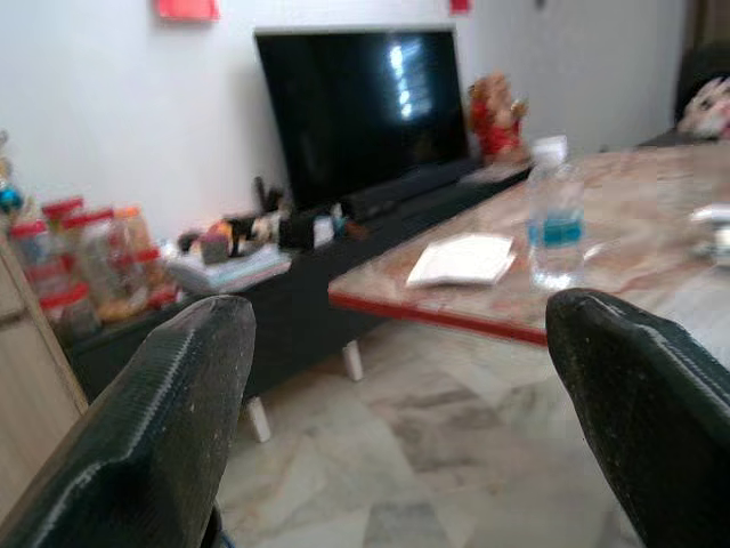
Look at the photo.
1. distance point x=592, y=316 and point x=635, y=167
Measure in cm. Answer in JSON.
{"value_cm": 93.6}
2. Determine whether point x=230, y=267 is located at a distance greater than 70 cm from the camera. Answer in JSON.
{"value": true}
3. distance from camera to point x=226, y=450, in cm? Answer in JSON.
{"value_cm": 8.5}
